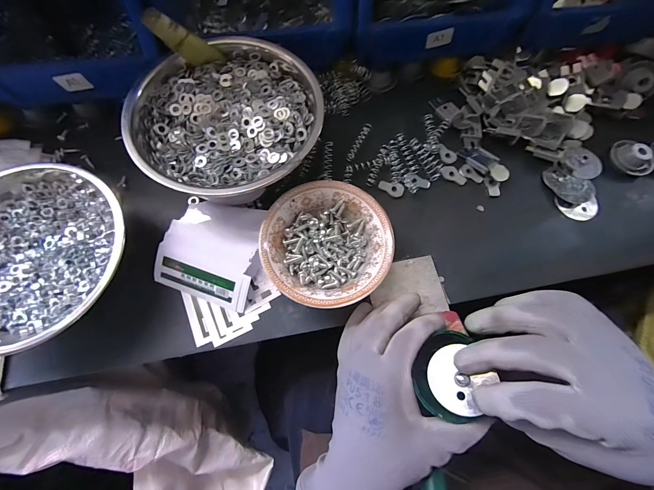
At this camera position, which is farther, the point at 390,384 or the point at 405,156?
the point at 405,156

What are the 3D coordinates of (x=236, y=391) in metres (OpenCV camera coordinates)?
(-0.233, 0.378, 0.757)

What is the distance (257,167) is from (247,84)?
0.098 metres

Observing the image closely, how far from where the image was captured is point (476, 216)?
330 mm

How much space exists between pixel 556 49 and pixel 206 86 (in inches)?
17.01

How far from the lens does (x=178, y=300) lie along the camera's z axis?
0.296m

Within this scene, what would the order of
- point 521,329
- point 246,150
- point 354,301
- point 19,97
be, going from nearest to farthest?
point 521,329 < point 354,301 < point 246,150 < point 19,97

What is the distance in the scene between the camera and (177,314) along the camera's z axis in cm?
29.2

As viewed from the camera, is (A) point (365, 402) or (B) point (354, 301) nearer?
(A) point (365, 402)

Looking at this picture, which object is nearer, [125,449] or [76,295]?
[76,295]

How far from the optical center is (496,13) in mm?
325

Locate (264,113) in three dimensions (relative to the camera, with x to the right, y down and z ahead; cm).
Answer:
(-6.1, -12.9, 28.6)

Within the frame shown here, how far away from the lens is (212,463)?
0.427m

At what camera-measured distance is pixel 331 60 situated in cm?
36.7

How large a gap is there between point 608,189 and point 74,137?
0.630 metres

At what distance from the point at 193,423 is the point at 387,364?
0.348 metres

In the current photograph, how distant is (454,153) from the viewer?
351 millimetres

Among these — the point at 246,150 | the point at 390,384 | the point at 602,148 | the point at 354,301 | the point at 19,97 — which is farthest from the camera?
the point at 602,148

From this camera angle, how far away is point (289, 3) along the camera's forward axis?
1.322 ft

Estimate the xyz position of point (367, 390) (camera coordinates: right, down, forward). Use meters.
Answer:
(0.030, 0.109, 0.219)

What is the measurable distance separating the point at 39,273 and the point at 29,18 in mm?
297

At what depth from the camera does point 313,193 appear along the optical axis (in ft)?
0.959

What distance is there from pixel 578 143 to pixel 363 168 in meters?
0.257
